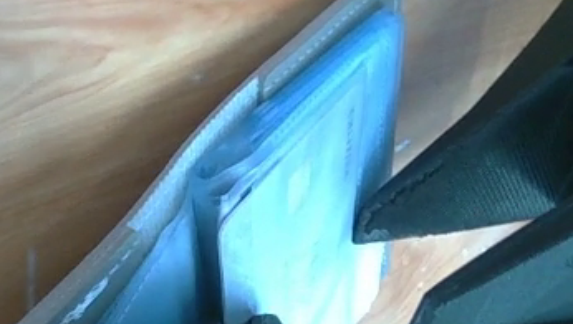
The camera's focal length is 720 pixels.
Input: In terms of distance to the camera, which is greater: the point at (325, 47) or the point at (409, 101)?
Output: point at (409, 101)
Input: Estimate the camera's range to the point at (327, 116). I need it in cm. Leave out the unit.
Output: 15.2
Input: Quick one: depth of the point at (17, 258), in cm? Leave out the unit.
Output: 11.5
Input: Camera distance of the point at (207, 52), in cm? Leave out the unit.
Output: 13.9
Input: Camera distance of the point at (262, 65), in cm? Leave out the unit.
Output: 15.3
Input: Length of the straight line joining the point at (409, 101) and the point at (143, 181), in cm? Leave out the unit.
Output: 10.6
